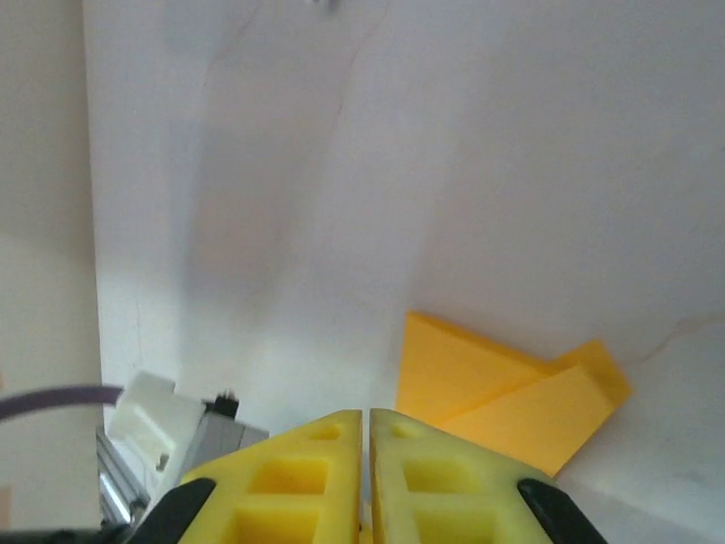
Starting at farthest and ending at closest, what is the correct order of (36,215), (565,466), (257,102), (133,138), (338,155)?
(36,215)
(133,138)
(257,102)
(338,155)
(565,466)

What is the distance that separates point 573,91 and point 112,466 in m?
0.722

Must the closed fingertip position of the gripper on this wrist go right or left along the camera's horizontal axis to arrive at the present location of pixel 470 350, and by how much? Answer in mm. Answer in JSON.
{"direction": "right", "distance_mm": 39}

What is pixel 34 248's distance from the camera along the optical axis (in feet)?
2.007

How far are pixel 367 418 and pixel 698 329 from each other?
13.1 cm

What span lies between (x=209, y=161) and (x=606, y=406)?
0.297 meters

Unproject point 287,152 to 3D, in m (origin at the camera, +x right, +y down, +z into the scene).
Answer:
(-0.041, -0.067, 0.249)

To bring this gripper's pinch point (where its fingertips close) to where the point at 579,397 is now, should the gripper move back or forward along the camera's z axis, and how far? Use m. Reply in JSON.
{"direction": "forward", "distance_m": 0.040}

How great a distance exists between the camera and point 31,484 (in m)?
0.634

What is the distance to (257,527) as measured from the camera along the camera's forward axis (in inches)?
2.37

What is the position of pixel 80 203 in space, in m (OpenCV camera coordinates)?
(-0.408, -0.100, 0.645)

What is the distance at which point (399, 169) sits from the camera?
0.612ft

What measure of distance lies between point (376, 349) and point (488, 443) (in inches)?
2.53

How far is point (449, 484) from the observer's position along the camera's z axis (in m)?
0.073

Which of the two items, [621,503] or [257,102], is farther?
[257,102]

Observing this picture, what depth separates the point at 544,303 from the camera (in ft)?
0.468

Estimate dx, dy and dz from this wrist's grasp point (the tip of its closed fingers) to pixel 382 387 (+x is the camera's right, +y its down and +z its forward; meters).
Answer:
(0.009, 0.018, 0.108)

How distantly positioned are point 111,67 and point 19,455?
541 millimetres

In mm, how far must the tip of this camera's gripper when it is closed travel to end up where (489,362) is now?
77

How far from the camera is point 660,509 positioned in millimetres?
121

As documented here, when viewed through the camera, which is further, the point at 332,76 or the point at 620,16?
the point at 332,76

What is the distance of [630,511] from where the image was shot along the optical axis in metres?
0.127

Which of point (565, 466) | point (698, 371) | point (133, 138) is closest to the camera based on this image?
point (698, 371)

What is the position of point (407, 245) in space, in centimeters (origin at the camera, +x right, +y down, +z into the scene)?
(2.0, -1.1, 18.6)

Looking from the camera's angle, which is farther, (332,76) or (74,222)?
(74,222)

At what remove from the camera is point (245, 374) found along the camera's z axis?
11.91 inches

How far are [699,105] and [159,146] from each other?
16.17 inches
